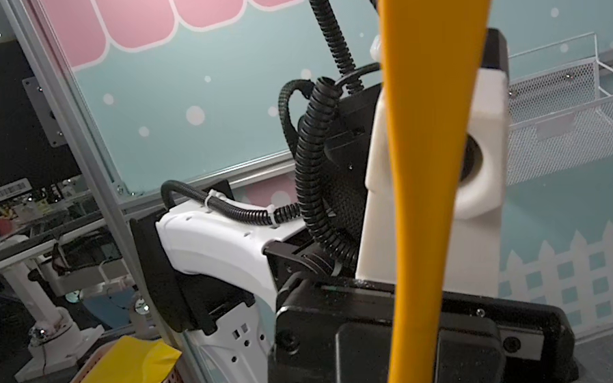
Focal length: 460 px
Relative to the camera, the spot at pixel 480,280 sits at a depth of 5.7 inches.
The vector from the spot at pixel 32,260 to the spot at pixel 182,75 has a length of 18.4 inches.
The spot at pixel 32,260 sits 38.2 inches from the camera.
